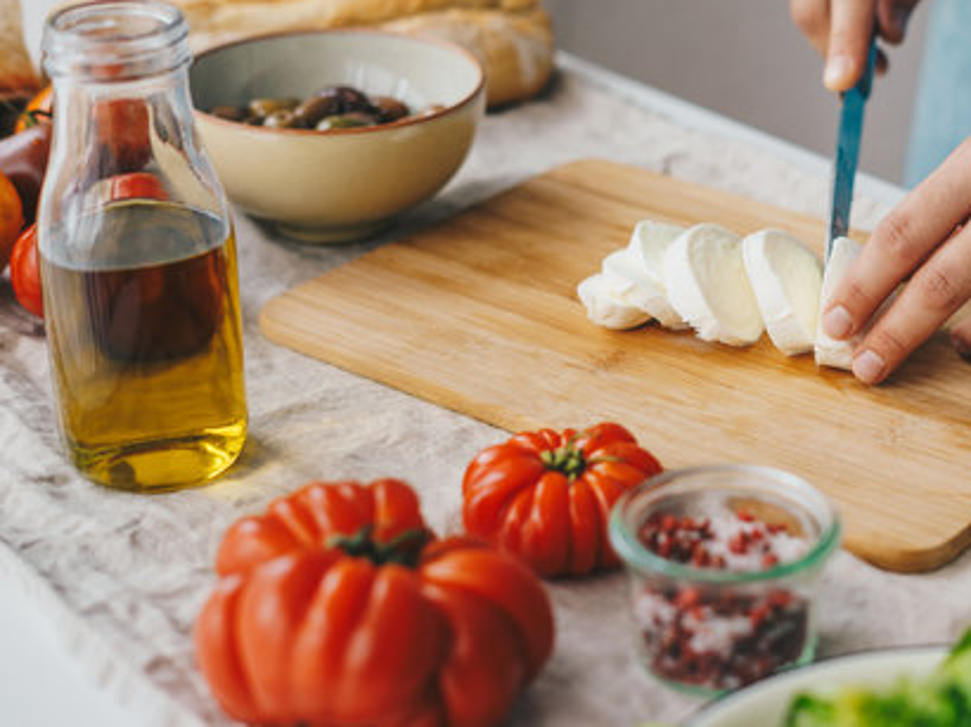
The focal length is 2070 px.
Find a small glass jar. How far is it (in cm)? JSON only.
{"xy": [136, 256], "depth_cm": 75.6}
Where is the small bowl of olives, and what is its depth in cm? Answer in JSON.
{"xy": [335, 126], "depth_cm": 96.6}
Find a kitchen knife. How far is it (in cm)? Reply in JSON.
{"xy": [849, 150], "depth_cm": 91.7}
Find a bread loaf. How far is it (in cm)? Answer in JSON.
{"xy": [373, 3], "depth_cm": 114.9}
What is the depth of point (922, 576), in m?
0.758
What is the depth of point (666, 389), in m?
0.861
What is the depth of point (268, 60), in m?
1.044
